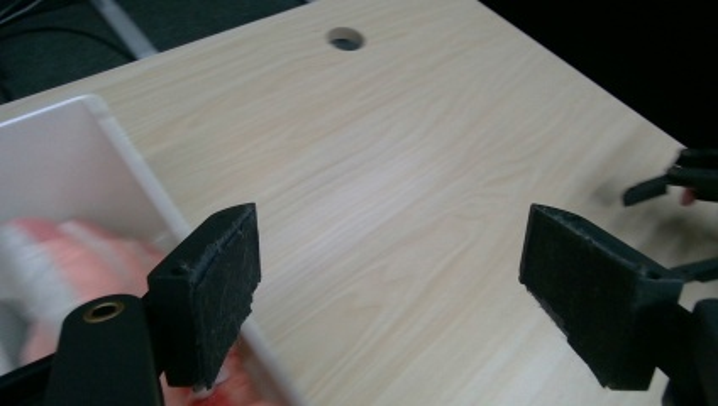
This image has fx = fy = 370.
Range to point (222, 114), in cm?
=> Maybe 37.5cm.
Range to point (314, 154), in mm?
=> Estimated at 368mm.
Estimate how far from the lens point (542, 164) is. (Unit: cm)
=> 41.1cm or so.
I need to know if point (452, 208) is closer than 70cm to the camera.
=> yep
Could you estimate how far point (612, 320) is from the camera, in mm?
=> Roughly 71mm.
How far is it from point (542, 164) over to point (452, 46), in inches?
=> The distance is about 8.1in.
